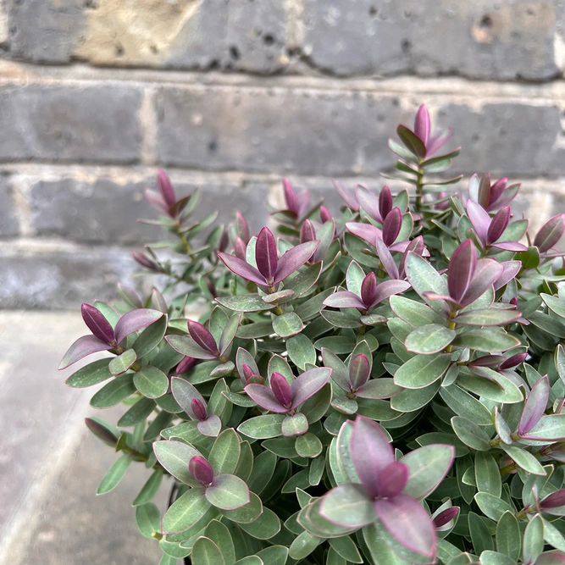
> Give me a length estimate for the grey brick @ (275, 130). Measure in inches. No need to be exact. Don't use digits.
Nine inches
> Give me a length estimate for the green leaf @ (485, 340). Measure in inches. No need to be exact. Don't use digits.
One inch
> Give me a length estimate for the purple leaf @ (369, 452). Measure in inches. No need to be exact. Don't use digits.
One inch
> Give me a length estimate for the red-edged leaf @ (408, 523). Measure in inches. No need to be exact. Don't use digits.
One inch
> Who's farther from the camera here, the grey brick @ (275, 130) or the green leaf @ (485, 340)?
The grey brick
